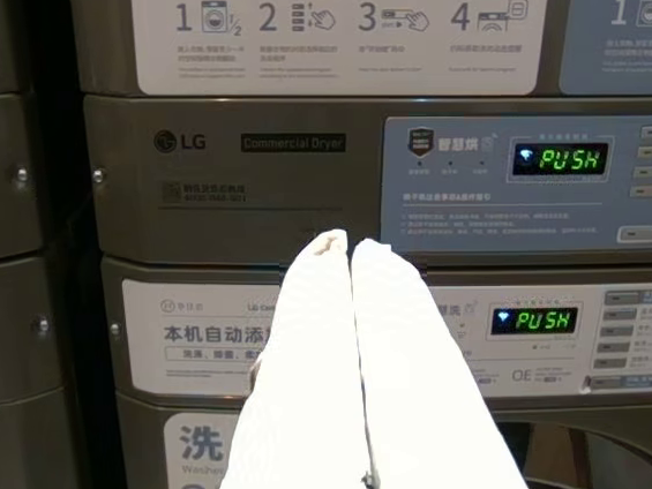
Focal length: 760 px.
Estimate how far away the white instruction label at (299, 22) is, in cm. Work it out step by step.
Physical span ≈ 28.3 cm
Opposite edges: (134, 22), (544, 22)
Span in pixels = 544 - 134 = 410 px
Depth = focal length * physical span / span in pixels = 760 * 28.3 / 410 = 52.5 cm
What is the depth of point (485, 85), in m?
0.537
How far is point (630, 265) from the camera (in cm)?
60.1
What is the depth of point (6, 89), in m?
0.574
